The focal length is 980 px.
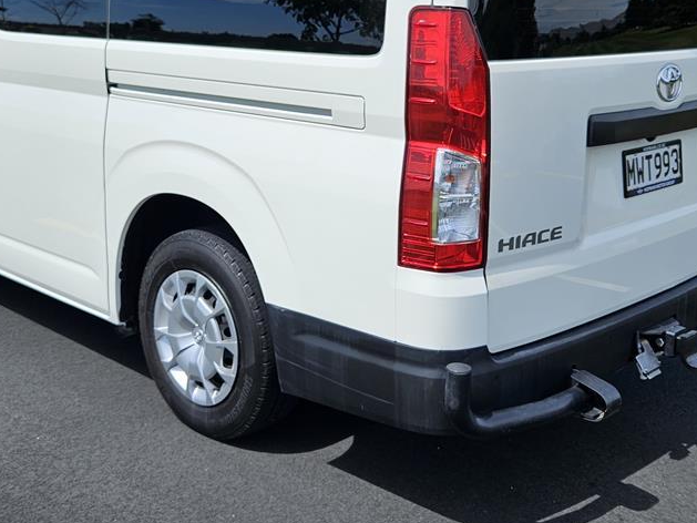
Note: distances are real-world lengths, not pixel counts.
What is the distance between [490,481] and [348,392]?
0.76 m

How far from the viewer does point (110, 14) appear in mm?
3730

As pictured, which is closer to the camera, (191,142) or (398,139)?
(398,139)

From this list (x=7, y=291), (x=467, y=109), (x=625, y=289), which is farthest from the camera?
(x=7, y=291)

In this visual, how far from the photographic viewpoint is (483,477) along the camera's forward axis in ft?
11.8

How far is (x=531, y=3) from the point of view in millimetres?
2894

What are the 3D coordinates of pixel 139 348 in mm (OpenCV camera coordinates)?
(-1011, 414, 4726)

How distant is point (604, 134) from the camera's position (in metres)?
3.19

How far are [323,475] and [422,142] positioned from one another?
1368 mm

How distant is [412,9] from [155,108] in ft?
4.07

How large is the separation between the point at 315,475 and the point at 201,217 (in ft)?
3.39

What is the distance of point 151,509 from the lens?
328 cm

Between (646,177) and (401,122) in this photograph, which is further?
(646,177)

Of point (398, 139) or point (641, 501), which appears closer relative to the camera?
point (398, 139)

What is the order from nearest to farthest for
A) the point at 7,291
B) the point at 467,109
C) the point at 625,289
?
the point at 467,109, the point at 625,289, the point at 7,291

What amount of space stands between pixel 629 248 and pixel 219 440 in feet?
5.43

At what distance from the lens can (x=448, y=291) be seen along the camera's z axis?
2866mm

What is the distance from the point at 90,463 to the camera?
3.57m

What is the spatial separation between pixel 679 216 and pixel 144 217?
2030 mm

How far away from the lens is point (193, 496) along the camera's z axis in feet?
11.0

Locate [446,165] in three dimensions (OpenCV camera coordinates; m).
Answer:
(0.28, -0.28, 2.79)

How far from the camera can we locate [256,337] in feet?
11.1

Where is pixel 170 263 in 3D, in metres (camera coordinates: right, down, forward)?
(-0.67, 0.00, 3.68)
